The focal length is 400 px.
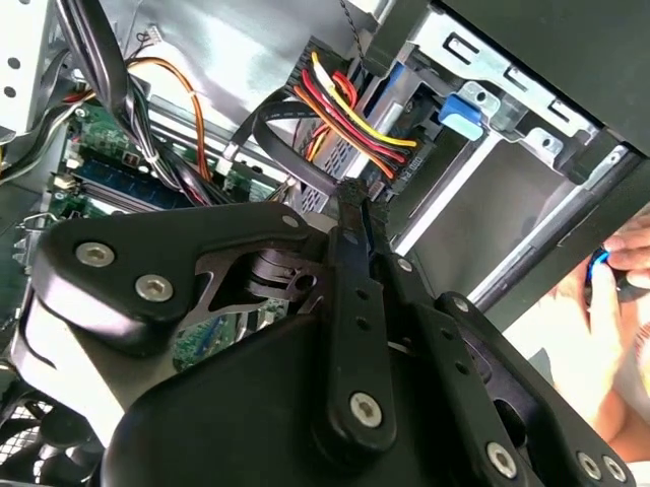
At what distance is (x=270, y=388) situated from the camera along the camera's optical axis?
0.223 feet

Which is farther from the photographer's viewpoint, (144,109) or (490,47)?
(144,109)

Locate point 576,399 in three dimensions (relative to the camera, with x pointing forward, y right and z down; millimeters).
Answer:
(468, 297, 186)

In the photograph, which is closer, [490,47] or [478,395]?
[478,395]

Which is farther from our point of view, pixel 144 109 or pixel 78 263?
pixel 144 109

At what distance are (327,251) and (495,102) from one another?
0.288 ft

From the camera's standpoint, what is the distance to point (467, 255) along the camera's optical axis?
0.234m

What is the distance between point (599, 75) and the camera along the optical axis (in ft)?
0.428

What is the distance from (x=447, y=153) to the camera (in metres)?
0.163

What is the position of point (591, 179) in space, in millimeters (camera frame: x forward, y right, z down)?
(158, 106, -25)

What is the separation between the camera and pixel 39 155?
0.932ft

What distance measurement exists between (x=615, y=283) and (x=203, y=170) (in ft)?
1.193

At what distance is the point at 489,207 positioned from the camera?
0.231 meters

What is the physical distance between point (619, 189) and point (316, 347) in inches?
5.66

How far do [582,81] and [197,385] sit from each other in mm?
146

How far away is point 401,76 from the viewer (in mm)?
171

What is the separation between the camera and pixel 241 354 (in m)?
0.071

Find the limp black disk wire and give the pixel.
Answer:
(288, 155)
